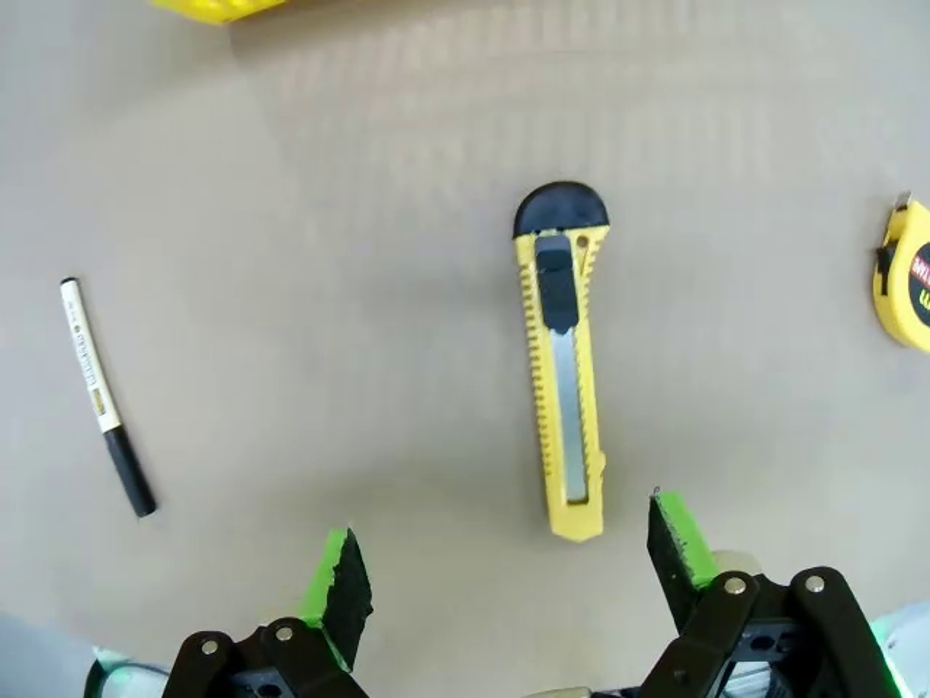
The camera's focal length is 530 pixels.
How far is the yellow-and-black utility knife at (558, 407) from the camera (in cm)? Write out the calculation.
Actual size: about 14.3 cm
Endpoints: (557, 534), (561, 182)
Apparent size = sqrt((561 - 557)^2 + (534 - 182)^2) = 352 px
Depth = focal length * actual size / apparent size = 530 * 14.3 / 352 = 21.5 cm
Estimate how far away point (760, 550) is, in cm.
21.2
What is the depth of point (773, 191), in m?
0.19
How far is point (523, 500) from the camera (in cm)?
22.0
